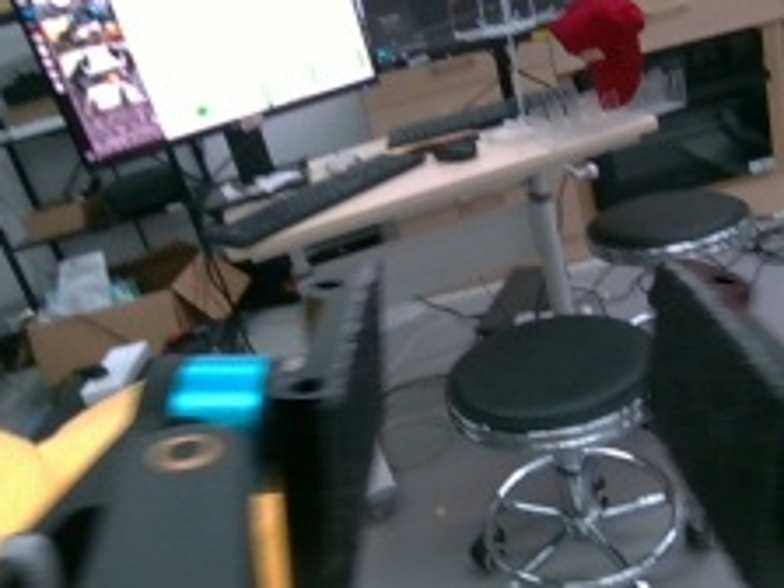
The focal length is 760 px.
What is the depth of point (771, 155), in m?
2.445
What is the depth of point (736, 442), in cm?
8.4
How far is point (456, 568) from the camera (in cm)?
143.6
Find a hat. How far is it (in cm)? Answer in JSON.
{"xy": [596, 22], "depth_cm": 131.6}
